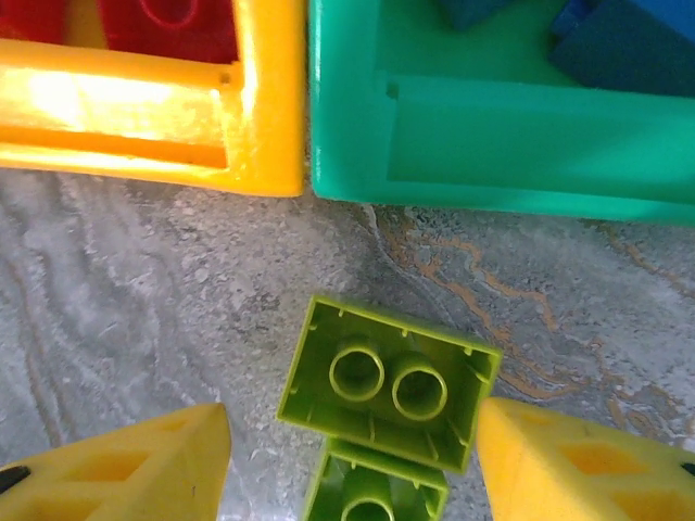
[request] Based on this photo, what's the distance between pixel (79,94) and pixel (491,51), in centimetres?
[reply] 10.4 centimetres or so.
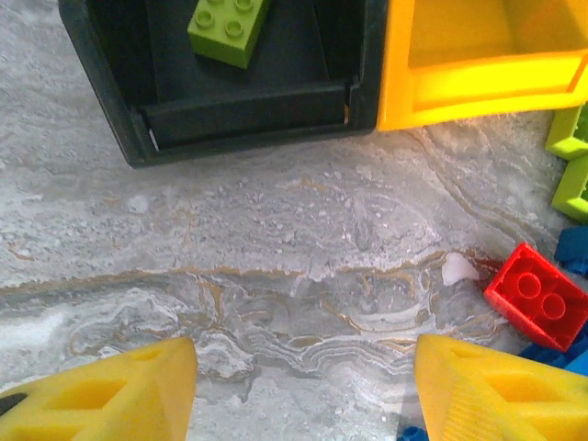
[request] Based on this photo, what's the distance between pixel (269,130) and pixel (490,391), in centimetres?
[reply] 13.9 centimetres or so.
